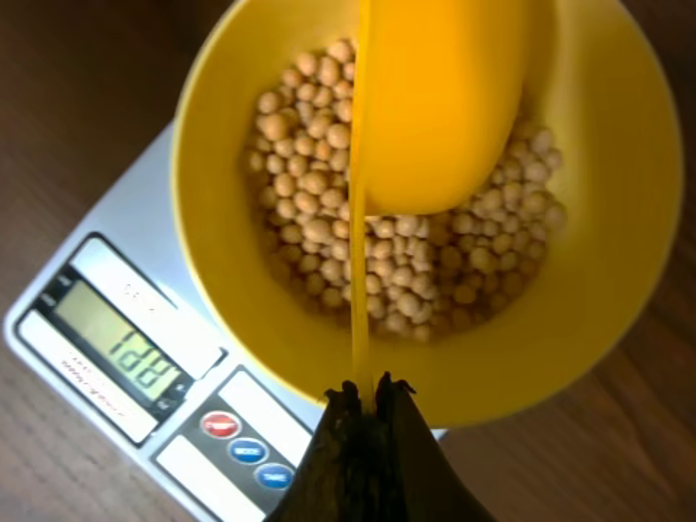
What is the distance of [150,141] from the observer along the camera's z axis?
0.632 ft

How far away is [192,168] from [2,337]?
14.7 centimetres

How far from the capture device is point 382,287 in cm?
14.6

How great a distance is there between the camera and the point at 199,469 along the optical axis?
0.600 ft

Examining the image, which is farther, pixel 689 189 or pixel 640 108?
pixel 689 189

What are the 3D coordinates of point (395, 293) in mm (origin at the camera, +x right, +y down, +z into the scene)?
(15, 10, 146)

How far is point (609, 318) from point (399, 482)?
78 mm

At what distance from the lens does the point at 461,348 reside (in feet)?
0.458

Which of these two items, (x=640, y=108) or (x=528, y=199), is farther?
(x=528, y=199)

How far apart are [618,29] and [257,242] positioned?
0.105m

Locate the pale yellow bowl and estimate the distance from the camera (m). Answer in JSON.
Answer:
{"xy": [622, 173], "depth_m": 0.120}

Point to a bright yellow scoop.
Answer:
(440,100)

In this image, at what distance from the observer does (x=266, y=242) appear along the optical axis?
138 mm

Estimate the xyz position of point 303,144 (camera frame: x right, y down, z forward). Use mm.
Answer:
(-13, -34, 136)

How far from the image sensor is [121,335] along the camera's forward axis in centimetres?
17.8

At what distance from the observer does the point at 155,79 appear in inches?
7.53

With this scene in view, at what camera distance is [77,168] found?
19.4 cm

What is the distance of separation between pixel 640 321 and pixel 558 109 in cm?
11.0

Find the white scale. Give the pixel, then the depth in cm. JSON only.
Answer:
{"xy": [113, 348], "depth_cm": 17.9}

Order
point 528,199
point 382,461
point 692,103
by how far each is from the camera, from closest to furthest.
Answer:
point 382,461, point 528,199, point 692,103
